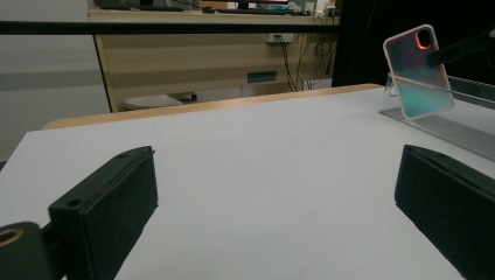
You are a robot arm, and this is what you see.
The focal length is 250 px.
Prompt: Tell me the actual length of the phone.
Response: Roughly 14.2 centimetres

